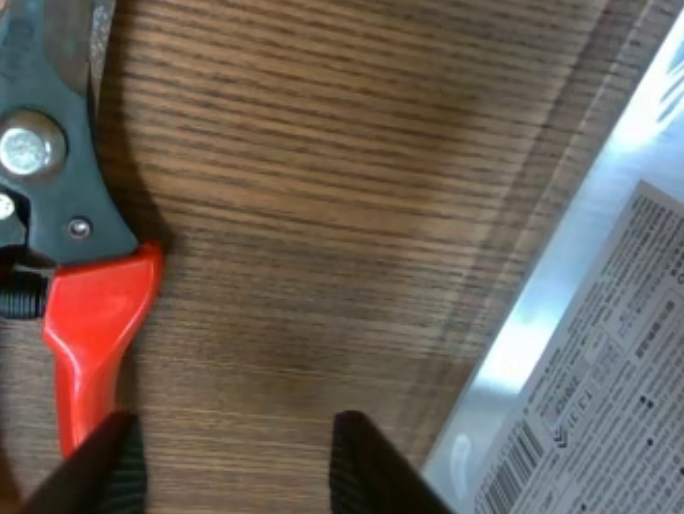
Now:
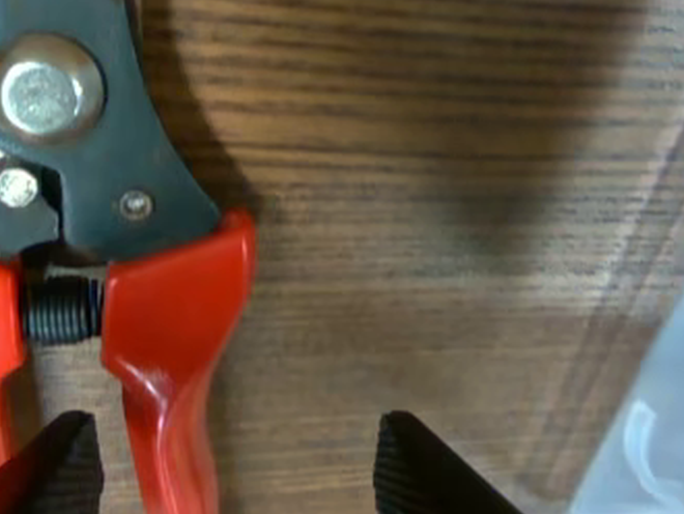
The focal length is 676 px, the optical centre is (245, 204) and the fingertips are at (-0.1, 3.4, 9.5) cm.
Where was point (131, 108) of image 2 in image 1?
[83, 165]
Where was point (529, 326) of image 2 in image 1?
[374, 361]
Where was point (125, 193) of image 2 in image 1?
[73, 220]
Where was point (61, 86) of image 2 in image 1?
[38, 145]
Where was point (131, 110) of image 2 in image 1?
[83, 166]
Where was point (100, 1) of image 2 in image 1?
[71, 95]
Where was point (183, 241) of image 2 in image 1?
[109, 258]
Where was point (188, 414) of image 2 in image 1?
[99, 382]
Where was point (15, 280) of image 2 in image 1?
out of view
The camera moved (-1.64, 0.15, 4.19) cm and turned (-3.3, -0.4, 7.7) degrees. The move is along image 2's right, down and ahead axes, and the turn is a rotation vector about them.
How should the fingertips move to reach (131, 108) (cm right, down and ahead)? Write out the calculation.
In image 1: (83, 165)
Lens distortion: small
Without the rotation = (83, 165) rotated by (3.3, 0.4, -7.7) degrees = (81, 148)
Shift in x = 81 - 131 = -50 px
Pixels from centre = 81 - 245 = -164 px
Depth = (focal length × move right - pixels from centre × move ahead) / shift = (676 × (-1.64) - (-164) × 4.19) / (-50) = (-1108.64 - (-687.16)) / (-50) = -421.48 / (-50) = 8.4 cm
Right of the camera = (x - centre x) × depth / focal length = (131 - 245) × 8.4 / 676 = -1.4 cm
Down from the camera = (y - centre y) × depth / focal length = (108 - 204) × 8.4 / 676 = -1.2 cm
From the fingertips = (right, down, depth) - fingertips = (-1.4, -1.2, 8.4) - (-0.1, 3.4, 9.5) = (-1.3, -4.6, -1.1) cm
Would closing now pinch that exact spot? no
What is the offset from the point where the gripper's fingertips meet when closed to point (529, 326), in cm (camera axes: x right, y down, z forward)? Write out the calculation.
In image 1: (374, 361)
Lens distortion: small
Without the rotation = (374, 361) rotated by (3.3, 0.4, -7.7) degrees = (395, 302)
Shift in x = 395 - 529 = -134 px
Pixels from centre = 395 - 245 = 150 px
Depth = (focal length × move right - pixels from centre × move ahead) / shift = (676 × (-1.64) - 150 × 4.19) / (-134) = (-1108.64 - 628.5) / (-134) = -1737.14 / (-134) = 13.0 cm
Right of the camera = (x - centre x) × depth / focal length = (529 - 245) × 13.0 / 676 = 5.5 cm
Down from the camera = (y - centre y) × depth / focal length = (326 - 204) × 13.0 / 676 = 2.3 cm
From the fingertips = (right, down, depth) - fingertips = (5.5, 2.3, 13.0) - (-0.1, 3.4, 9.5) = (5.6, -1.1, 3.5) cm
Would closing now pinch that exact spot? no
